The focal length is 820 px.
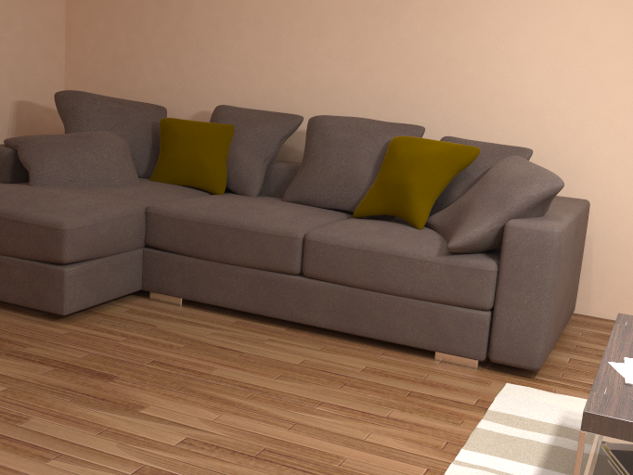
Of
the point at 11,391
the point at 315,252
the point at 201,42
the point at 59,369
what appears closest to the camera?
the point at 11,391

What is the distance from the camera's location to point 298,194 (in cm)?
509

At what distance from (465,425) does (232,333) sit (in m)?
1.44

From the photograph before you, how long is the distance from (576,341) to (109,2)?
4.22 meters

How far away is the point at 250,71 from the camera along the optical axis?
5907 millimetres

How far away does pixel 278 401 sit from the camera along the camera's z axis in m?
3.47

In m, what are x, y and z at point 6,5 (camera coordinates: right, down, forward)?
(-2.22, -1.66, 5.95)

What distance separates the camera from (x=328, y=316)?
14.1ft

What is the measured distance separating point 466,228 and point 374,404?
1.00 metres

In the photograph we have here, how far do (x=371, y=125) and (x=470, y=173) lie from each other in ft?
2.51

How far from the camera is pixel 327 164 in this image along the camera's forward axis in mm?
4988

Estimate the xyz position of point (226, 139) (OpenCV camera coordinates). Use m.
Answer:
(-0.59, -0.64, 5.42)

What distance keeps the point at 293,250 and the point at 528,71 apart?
1.97 meters

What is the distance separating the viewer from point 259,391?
3549 millimetres

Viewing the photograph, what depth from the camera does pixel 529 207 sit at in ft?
12.8

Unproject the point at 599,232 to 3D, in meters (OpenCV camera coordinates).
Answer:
(1.75, -0.03, 5.07)

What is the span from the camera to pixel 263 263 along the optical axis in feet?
14.5

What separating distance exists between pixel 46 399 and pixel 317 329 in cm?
159

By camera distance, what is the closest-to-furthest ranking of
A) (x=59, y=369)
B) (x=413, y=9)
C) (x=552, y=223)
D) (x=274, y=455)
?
1. (x=274, y=455)
2. (x=59, y=369)
3. (x=552, y=223)
4. (x=413, y=9)

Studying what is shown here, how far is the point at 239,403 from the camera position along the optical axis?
3.42 m

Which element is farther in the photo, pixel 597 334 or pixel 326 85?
pixel 326 85

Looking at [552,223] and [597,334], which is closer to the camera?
[552,223]

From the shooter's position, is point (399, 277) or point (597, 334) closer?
point (399, 277)
